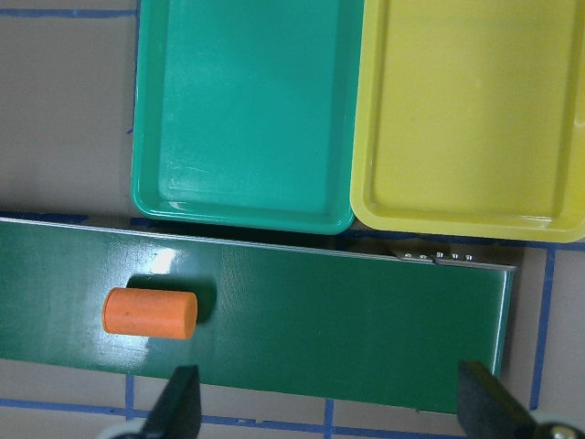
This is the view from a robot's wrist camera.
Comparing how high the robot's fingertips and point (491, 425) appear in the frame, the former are higher.
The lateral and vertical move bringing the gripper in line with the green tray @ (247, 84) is 66 millimetres left and 174 millimetres up.
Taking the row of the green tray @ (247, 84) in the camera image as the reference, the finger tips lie below it.
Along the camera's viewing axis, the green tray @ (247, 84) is 481 millimetres out.
